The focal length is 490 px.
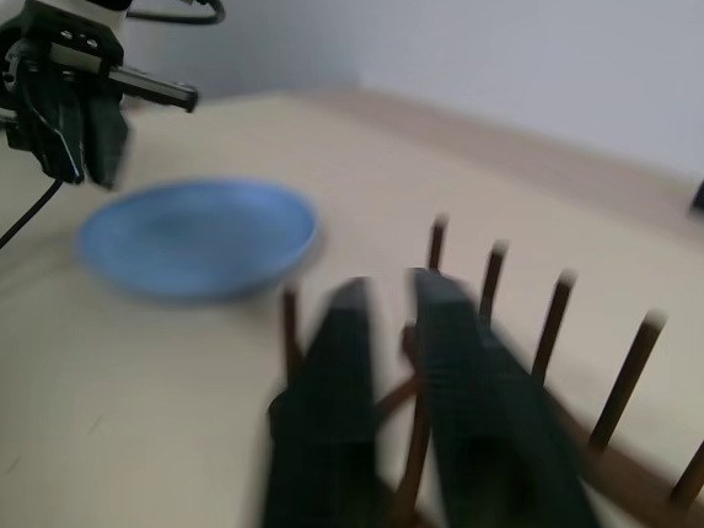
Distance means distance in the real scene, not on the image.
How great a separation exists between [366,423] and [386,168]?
1.798ft

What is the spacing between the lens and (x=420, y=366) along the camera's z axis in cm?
7.9

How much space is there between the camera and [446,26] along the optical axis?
768mm

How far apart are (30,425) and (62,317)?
0.311 feet

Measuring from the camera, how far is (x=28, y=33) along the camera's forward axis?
0.676ft

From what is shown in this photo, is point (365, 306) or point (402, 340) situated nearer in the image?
point (365, 306)

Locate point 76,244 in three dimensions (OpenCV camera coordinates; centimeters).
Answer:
(-23.3, -1.6, 40.3)

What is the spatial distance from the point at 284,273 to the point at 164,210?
14.7cm

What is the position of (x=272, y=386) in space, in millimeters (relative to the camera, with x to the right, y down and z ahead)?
(-48, 73, 289)

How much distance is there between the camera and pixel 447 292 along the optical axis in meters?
0.089

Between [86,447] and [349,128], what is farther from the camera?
[349,128]

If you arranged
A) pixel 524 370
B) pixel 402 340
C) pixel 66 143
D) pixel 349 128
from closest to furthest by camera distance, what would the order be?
pixel 524 370 → pixel 66 143 → pixel 402 340 → pixel 349 128

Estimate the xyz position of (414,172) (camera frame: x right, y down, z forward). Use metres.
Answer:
(0.077, -0.113, 0.592)

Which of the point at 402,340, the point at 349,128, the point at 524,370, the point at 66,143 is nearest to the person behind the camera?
the point at 524,370

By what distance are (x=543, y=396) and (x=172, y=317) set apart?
303 millimetres

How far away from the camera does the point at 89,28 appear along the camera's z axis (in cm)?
21.9

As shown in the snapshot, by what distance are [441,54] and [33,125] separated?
2.348 ft

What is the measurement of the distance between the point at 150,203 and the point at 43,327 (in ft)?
0.511

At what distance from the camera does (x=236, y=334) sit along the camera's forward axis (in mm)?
323

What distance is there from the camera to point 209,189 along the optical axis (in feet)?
1.528

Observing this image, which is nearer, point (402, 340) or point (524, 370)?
point (524, 370)

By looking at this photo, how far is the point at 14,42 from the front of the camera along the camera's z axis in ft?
0.686

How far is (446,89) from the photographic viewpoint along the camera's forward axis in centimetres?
80.7
